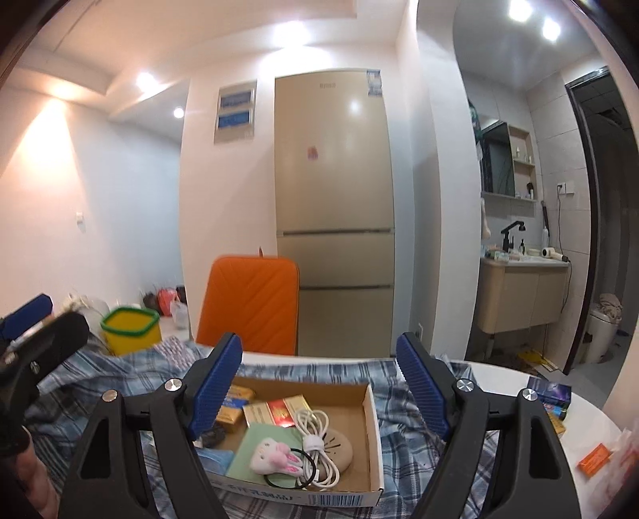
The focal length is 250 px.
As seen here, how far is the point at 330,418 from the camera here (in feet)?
0.98

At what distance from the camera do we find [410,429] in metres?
0.26

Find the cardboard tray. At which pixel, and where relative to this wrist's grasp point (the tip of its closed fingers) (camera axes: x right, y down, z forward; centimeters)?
(372, 435), offset (6.1, 15.9, 10.6)

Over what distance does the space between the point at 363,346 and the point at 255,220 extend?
41.82 inches

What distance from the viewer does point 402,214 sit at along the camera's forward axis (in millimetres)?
1509

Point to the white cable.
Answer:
[318,447]

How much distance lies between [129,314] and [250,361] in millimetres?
312

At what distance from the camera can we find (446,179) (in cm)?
102.5

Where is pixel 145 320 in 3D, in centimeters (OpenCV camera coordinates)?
(-39.3, 11.6, 44.4)

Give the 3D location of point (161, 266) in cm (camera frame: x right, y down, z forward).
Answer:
(-213.8, -3.9, 284.3)

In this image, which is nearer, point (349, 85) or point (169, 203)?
point (349, 85)

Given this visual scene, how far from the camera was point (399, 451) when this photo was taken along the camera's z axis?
22.2 centimetres

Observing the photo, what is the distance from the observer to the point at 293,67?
4.461 feet

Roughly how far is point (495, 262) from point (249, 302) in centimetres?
117.9

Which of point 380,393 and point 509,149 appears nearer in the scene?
point 380,393

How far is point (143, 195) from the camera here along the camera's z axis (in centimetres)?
240.1

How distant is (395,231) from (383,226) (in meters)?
0.55

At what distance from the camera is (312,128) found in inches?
38.34

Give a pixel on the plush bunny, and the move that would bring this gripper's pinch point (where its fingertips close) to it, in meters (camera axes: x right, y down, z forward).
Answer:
[276, 459], offset (-0.042, 0.142, 0.047)

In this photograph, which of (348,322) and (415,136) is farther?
(415,136)
